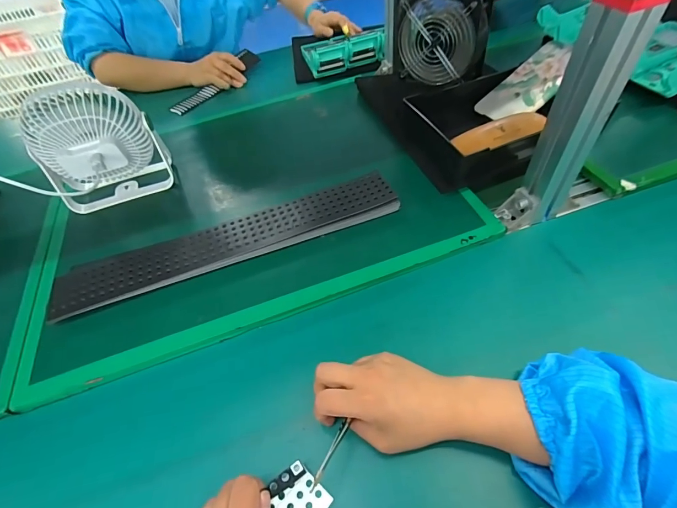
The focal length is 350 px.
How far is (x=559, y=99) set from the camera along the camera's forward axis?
36.0 cm

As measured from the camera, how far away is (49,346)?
41.0 centimetres

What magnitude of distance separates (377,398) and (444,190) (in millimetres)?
309

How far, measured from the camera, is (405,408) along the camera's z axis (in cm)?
29.4

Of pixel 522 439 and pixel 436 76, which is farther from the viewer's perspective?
pixel 436 76

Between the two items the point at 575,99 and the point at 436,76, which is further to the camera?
the point at 436,76

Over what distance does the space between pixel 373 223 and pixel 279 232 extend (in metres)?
0.12

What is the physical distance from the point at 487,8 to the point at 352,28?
368 millimetres

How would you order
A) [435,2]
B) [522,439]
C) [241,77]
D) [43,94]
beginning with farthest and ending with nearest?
[241,77] → [435,2] → [43,94] → [522,439]

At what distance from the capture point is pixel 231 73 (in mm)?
770

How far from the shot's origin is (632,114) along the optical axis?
0.58 m

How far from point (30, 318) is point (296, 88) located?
0.62m

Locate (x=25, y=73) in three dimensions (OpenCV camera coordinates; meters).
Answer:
(-1.078, -0.621, 1.216)

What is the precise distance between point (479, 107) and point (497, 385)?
16.84 inches

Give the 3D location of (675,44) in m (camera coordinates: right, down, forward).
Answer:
(0.573, -0.356, 0.601)

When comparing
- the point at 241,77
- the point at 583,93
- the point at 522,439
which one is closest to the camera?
the point at 522,439

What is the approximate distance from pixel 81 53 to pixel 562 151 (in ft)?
3.02

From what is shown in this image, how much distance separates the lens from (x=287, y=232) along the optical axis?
46.4 cm

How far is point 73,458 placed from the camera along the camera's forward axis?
1.404 feet

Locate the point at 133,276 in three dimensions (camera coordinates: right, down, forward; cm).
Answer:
(-25.4, 2.8, 43.8)

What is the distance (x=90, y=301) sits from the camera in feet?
1.39

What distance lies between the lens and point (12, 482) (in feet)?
1.25

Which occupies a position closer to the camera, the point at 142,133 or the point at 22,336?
the point at 22,336
